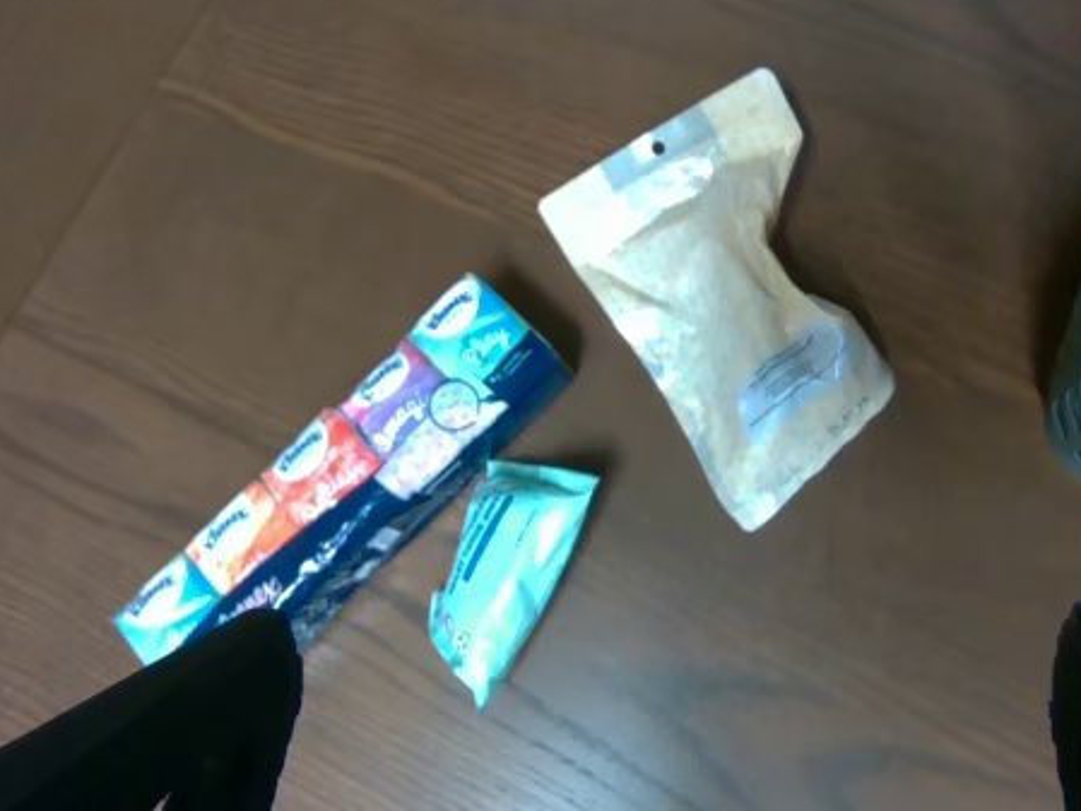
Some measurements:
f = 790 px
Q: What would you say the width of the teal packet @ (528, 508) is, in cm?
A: Just about 5.1 cm.
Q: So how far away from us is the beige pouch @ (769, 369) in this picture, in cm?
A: It's roughly 40.5 cm from the lens.
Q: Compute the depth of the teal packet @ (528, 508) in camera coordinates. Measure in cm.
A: Looks like 39.9 cm.
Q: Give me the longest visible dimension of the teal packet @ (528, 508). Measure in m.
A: I'd say 0.116 m.
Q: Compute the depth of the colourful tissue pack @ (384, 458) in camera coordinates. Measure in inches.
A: Maybe 16.0 in.
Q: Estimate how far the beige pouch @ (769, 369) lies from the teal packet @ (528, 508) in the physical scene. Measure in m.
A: 0.143 m
